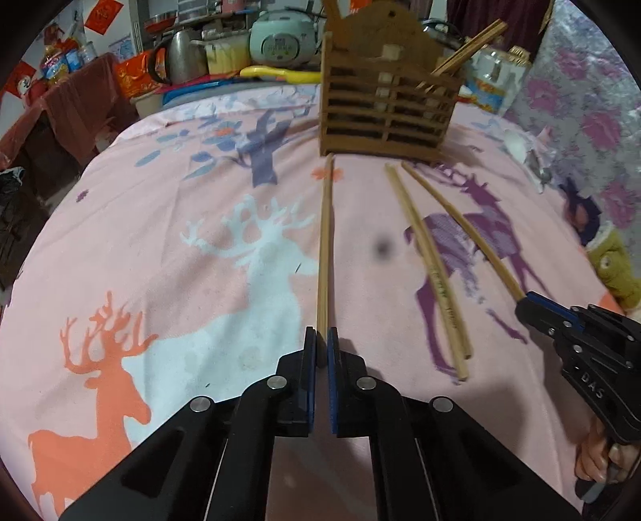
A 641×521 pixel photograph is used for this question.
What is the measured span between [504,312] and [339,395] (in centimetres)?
15.3

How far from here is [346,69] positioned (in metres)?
0.17

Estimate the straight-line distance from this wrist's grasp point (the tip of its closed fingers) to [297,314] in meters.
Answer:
0.02

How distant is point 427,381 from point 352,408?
0.245 ft

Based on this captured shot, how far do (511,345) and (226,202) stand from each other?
24.8 cm

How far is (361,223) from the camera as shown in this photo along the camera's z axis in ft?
0.61

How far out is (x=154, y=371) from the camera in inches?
4.30

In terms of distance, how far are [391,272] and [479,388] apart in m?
0.10

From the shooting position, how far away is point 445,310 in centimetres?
14.5

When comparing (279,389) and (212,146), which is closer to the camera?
(279,389)

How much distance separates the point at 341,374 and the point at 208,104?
1.587 feet

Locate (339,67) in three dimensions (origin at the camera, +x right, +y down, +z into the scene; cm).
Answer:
(1.6, -19.0, 17.0)

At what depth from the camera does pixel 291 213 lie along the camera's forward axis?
18.5 centimetres

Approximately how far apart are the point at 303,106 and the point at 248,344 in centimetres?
37.6

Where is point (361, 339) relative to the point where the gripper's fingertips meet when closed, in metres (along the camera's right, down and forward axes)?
(0.022, 0.002, 0.003)

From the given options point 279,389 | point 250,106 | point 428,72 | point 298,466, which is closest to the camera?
point 279,389

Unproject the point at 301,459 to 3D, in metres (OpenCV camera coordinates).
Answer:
(-0.010, 0.090, 0.094)

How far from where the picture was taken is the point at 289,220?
18.0 cm

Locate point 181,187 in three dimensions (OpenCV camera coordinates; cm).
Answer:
(-13.4, -8.1, 19.8)

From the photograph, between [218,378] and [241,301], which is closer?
[218,378]

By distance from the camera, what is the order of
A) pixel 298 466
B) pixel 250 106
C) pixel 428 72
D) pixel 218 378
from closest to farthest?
pixel 298 466, pixel 218 378, pixel 428 72, pixel 250 106

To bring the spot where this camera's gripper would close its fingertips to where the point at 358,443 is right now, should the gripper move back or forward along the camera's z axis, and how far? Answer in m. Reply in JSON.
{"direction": "back", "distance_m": 0.030}

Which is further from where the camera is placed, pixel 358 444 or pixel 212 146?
pixel 212 146

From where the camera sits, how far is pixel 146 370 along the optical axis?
4.26 inches

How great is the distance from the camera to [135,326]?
0.401 ft

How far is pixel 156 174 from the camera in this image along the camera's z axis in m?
0.21

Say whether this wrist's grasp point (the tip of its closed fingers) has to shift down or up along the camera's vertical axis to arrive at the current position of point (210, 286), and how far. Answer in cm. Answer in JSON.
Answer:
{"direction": "up", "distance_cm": 2.6}
